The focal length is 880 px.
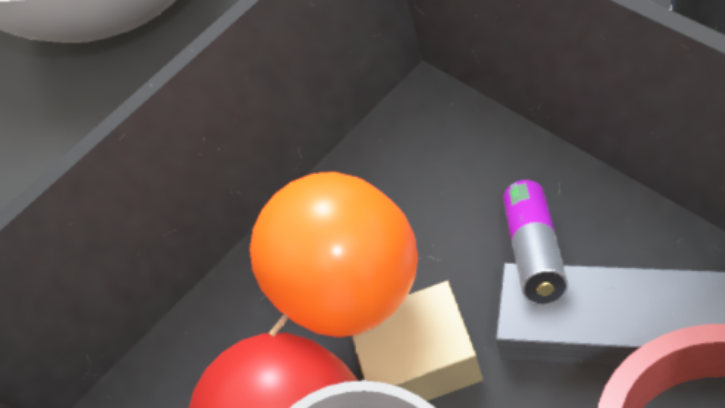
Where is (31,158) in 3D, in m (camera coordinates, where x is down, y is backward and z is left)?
(-0.027, -0.555, 0.199)

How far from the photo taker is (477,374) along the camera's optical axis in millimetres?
399

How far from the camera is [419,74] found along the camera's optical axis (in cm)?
51.7

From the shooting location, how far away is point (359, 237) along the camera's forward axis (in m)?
0.345

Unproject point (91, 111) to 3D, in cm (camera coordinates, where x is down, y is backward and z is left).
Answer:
(-5.6, -56.5, 16.6)

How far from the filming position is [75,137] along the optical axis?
21.88 inches

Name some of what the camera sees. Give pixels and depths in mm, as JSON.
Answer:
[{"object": "block", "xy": [611, 312], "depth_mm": 384}, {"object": "battery", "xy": [534, 243], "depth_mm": 397}]

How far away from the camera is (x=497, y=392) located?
1.316ft

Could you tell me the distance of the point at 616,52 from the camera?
0.380 meters

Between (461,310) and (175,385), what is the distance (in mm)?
147

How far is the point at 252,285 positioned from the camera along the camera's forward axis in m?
0.465

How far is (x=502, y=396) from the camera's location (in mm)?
400
